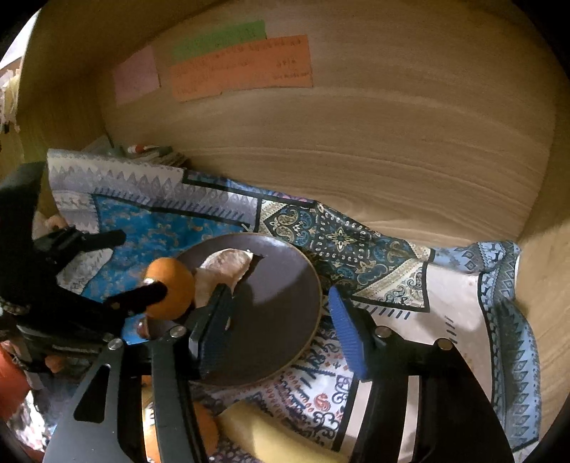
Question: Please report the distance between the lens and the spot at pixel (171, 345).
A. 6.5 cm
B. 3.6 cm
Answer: A

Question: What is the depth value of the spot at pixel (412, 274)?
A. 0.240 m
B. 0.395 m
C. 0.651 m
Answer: A

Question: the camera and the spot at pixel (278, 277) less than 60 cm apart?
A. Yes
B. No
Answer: A

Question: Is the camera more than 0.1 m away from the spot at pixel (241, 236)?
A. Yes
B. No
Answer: A

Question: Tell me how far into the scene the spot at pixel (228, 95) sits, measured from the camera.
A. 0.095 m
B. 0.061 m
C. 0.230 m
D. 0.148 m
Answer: C

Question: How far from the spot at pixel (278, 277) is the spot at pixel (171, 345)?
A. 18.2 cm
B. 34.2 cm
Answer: A

